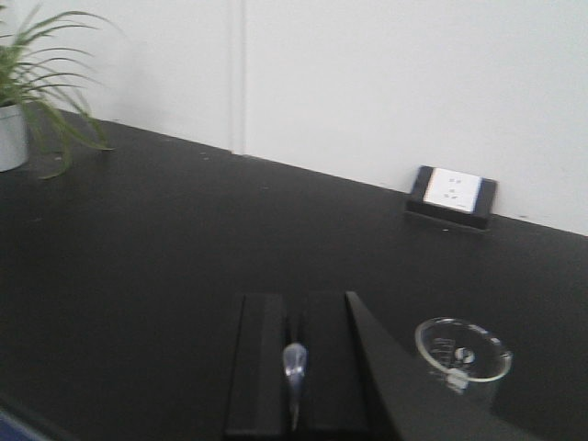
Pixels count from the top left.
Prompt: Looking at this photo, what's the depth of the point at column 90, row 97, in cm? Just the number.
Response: 127

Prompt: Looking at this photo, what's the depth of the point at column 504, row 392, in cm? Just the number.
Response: 48

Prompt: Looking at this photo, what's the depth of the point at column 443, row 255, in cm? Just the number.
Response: 73

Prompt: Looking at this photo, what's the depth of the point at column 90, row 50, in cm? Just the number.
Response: 121

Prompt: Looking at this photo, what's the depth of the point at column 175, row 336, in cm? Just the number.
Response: 52

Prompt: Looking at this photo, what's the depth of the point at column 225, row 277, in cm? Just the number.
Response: 63

